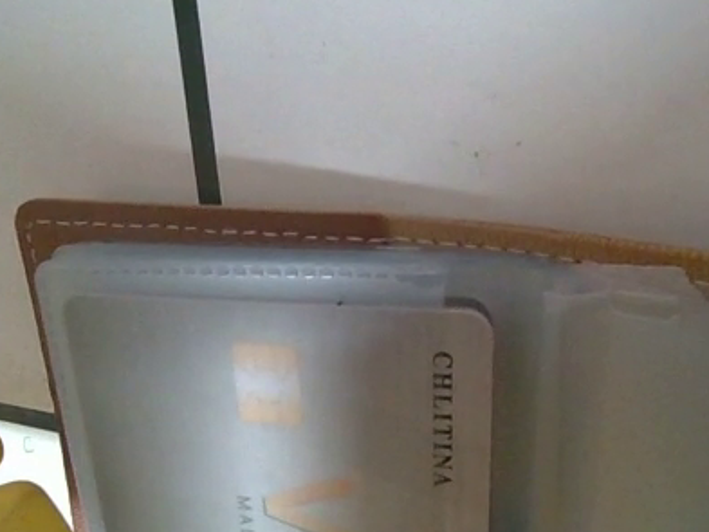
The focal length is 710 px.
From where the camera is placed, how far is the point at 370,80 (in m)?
0.09

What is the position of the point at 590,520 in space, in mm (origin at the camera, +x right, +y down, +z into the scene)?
(30, 33, 87)

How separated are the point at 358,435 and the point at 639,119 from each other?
0.157 feet

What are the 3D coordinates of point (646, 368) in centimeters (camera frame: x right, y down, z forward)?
(3.4, 1.2, 8.0)

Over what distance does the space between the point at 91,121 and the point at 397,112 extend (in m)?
0.05

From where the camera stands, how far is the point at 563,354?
0.08m

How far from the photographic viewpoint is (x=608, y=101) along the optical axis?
0.08 metres

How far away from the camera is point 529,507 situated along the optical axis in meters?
0.09

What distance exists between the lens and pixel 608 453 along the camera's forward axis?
0.277 ft

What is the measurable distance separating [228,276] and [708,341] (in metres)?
0.06

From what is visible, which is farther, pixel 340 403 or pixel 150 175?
pixel 150 175

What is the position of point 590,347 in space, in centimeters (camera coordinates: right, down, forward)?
(2.8, 1.0, 8.2)

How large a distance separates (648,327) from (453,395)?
0.078 feet

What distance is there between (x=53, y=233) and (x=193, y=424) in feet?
0.15

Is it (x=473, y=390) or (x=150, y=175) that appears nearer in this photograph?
(x=473, y=390)

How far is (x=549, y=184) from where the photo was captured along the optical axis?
0.265ft

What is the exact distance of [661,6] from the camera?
0.07 meters

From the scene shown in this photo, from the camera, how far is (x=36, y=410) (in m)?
0.14

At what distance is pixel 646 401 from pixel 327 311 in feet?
0.13

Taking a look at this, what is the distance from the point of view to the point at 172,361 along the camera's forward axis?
90 mm
